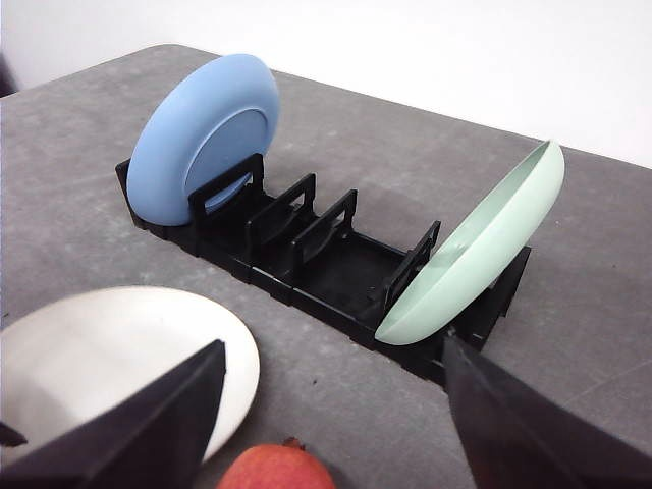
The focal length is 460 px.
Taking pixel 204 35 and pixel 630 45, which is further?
pixel 204 35

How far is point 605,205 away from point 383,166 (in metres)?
0.279

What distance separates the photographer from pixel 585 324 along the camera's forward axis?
1.409ft

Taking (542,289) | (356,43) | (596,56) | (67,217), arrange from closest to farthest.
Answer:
1. (542,289)
2. (67,217)
3. (596,56)
4. (356,43)

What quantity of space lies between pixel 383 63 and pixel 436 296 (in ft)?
1.930

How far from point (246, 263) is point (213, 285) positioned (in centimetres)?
4.2

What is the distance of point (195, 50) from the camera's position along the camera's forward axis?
0.962 m

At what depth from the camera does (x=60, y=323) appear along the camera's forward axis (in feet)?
1.309

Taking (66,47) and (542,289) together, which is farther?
(66,47)

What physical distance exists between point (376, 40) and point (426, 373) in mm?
574

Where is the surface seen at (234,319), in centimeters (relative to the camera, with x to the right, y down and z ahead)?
(-8.7, 6.6, 40.2)

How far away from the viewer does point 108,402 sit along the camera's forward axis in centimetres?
36.4

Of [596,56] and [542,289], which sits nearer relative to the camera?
[542,289]

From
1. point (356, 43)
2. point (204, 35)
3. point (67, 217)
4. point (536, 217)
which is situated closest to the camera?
point (536, 217)

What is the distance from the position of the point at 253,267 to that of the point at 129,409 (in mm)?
364

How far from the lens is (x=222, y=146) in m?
0.438

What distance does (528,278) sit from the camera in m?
0.473

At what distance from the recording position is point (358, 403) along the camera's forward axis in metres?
0.367

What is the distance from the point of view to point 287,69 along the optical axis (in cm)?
87.4

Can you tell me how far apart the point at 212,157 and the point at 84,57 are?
987 millimetres

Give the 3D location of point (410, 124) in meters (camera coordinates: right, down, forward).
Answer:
(0.118, -0.187, 0.726)

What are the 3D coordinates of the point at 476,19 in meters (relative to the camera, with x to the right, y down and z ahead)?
(0.200, -0.316, 0.655)

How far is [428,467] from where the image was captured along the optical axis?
330mm
